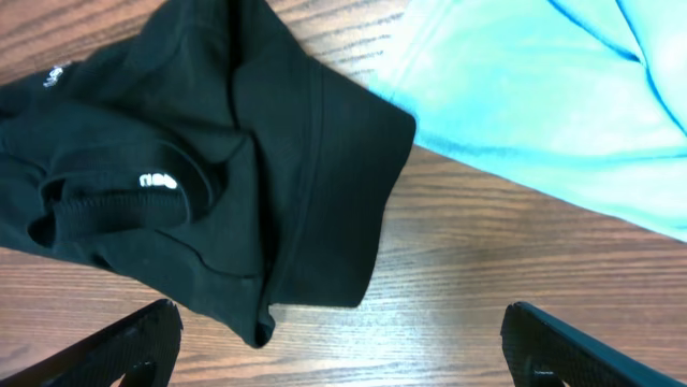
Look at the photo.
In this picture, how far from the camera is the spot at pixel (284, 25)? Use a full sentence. The z-distance from the camera to the spot at pixel (284, 25) is 212 mm.
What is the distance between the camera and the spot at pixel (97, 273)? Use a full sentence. From where the picture was taken, the spot at pixel (97, 273) is about 284 mm away.
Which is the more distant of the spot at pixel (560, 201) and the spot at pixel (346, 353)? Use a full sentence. Of the spot at pixel (560, 201) and the spot at pixel (346, 353), the one with the larger depth is the spot at pixel (346, 353).
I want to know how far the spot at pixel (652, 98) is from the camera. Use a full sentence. From where the picture was taken, the spot at pixel (652, 98) is about 185 mm away.
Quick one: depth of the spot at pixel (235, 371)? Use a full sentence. The camera sees the spot at pixel (235, 371) at a depth of 284 mm.
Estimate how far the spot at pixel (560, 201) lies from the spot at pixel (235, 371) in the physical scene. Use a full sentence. The estimated distance from the spot at pixel (560, 201) to the spot at pixel (235, 371) is 271 mm.
